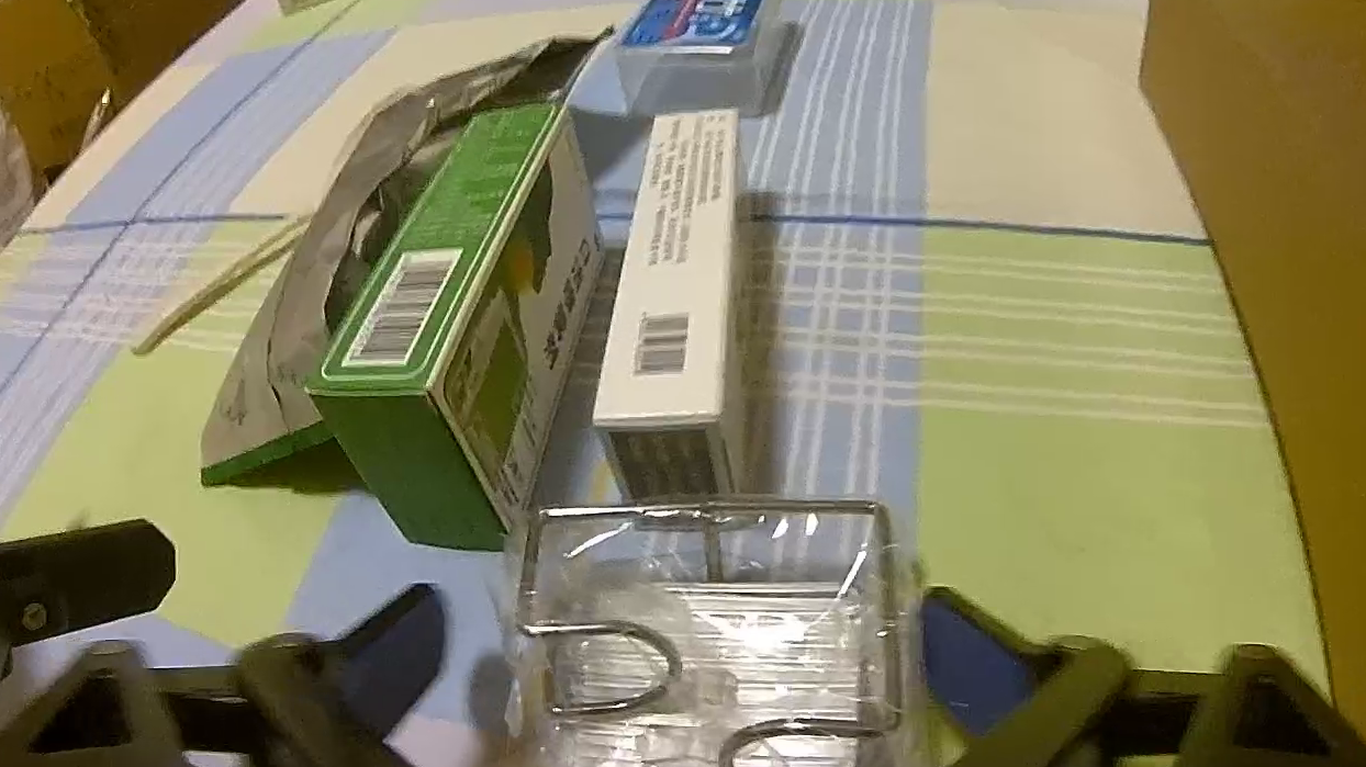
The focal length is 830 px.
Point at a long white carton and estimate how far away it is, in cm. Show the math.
Pixel: (681, 289)
Edges: (613, 307), (738, 305)
Size in the image = sqrt((738 - 613)^2 + (307 - 305)^2) = 125 px
Actual size ≈ 2.8 cm
Depth = focal length * actual size / size in the image = 830 * 2.8 / 125 = 18.6 cm
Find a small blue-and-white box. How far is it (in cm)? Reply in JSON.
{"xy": [708, 25], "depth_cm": 28.5}
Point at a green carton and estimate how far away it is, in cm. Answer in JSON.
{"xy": [461, 322], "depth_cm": 16.3}
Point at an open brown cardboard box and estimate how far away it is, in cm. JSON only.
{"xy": [1340, 190], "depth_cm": 13.2}
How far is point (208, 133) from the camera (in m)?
0.378
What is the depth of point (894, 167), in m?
0.264
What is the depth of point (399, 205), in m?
0.199
